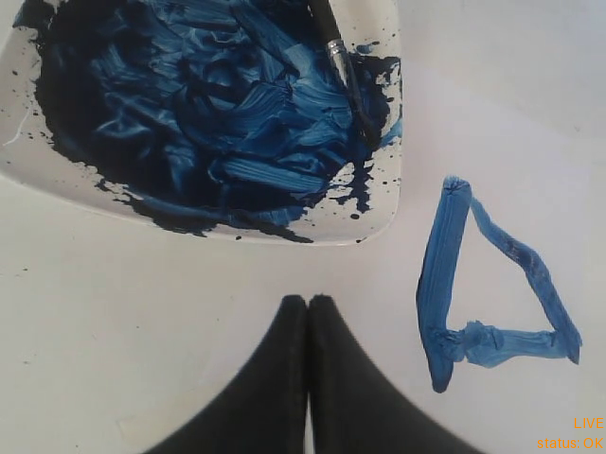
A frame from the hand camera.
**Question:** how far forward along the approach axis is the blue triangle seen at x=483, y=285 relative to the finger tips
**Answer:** 162 millimeters

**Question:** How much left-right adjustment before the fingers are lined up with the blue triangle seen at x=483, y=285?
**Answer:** right: 114 millimeters

